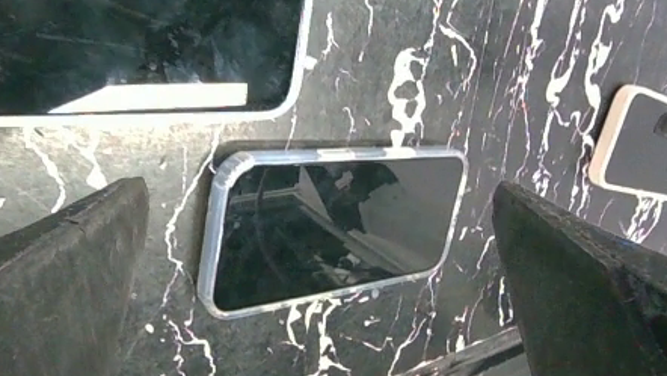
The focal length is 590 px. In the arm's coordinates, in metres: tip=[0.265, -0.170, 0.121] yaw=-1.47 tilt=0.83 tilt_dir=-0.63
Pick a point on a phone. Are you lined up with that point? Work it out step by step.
Phone: pixel (305, 224)
Spot straight below the gripper: (177, 114)
Gap right in the image ≈ 0.059 m
Gap up in the image ≈ -0.063 m
Image right, in the arm's axes = (cos(yaw), sin(yaw)) = (cos(-1.47), sin(-1.47)) = (0.101, -0.995)
Image up, in the arm's axes = (-sin(yaw), cos(yaw)) = (0.995, 0.101)
Move = gap right · image right + gap up · image up = 0.059 · (0.101, -0.995) + (-0.063) · (0.995, 0.101) = (-0.057, -0.065) m
Goal = tip + move = (0.265, -0.170) + (-0.057, -0.065) = (0.208, -0.235) m
Distance to move = √((-0.057)² + (-0.065)²) = 0.086 m
Lined up (within 0.02 m)? 0.086 ≥ 0.02, so no
